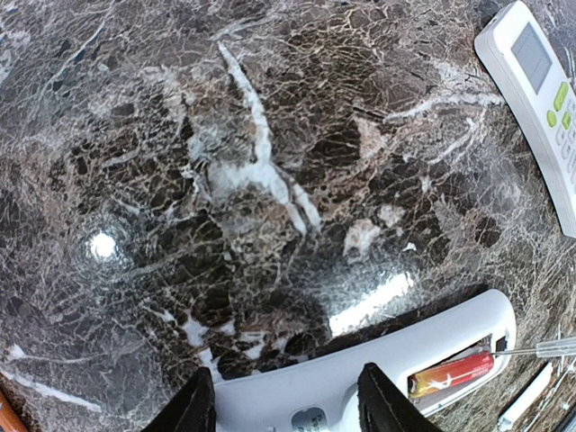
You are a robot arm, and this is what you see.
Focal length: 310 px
Prompt: Splitting the image down the middle, would the right piece hold more or less of the remote than the left piece?
Options: less | more
Response: more

Prompt: Say the remote is blown leftward. Does it drift toward the middle or the edge of the image?
Options: the middle | the edge
Response: the middle

